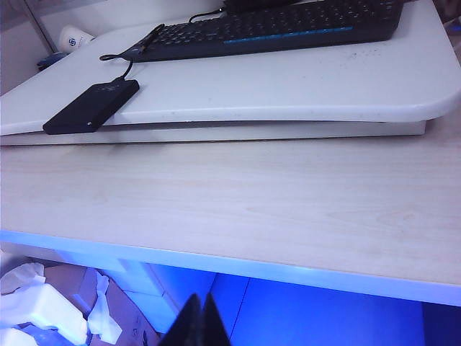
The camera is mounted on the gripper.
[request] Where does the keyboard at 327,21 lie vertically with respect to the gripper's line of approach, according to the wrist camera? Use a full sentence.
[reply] In the end effector frame, the vertical misalignment between the approach axis and the keyboard at 327,21 is 2.3 centimetres up.
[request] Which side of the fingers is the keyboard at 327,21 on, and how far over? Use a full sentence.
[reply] The off-center distance of the keyboard at 327,21 from the gripper centerline is 12.4 centimetres right.
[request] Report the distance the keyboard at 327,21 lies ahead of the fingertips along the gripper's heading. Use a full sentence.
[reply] Only counting the approach direction, the keyboard at 327,21 is forward of the fingertip plane by 41.9 centimetres.
